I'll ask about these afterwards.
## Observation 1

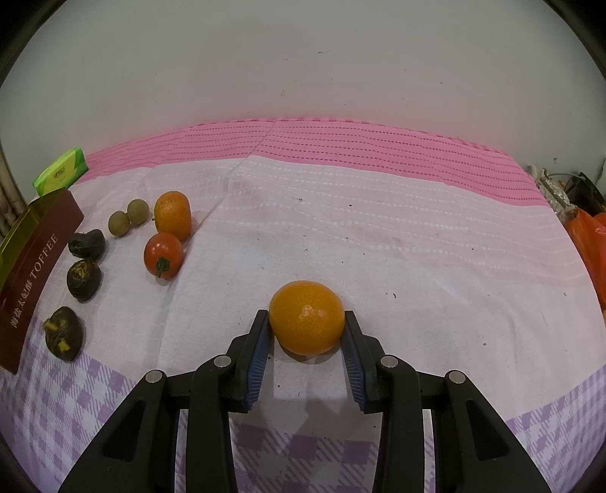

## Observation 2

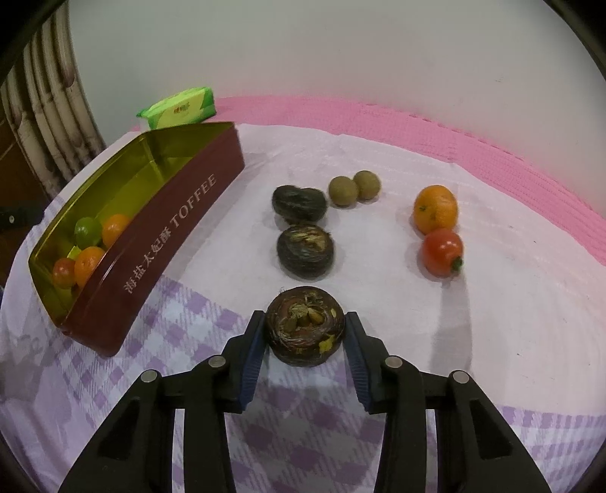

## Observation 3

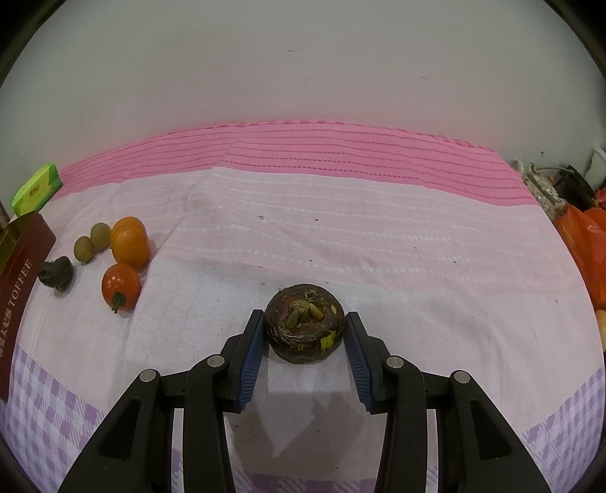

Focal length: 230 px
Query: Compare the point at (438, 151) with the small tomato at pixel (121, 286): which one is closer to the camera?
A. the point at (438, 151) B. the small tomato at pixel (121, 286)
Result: B
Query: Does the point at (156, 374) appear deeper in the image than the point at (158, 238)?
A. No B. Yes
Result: A
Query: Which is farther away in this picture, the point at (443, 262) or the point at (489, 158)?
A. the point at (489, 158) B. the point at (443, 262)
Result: A
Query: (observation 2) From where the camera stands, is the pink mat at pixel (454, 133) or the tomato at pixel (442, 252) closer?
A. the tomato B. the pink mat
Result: A
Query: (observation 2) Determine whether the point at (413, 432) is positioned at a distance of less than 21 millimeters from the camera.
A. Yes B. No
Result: B
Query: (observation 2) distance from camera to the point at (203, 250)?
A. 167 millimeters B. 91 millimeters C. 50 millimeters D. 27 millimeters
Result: A
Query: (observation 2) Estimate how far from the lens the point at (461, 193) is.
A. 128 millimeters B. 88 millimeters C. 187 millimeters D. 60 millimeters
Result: C
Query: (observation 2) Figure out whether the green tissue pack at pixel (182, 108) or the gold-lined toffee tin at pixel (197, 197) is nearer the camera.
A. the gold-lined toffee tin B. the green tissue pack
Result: A
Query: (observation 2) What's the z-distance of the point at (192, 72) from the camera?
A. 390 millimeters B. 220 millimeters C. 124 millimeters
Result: A
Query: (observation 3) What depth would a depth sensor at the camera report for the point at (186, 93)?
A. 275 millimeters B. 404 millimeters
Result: A
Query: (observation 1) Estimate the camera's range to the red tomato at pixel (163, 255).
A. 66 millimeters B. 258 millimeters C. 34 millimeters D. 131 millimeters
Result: D
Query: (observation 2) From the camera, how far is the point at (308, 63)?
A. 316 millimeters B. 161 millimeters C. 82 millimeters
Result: A
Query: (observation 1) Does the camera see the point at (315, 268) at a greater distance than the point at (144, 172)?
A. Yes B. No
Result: B
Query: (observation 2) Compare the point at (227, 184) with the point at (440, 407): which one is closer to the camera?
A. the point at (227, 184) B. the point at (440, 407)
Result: B
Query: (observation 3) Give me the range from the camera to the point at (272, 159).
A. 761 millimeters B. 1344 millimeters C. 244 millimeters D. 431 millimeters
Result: C
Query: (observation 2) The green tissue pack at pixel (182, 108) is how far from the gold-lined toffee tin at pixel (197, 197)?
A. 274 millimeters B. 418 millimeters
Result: A
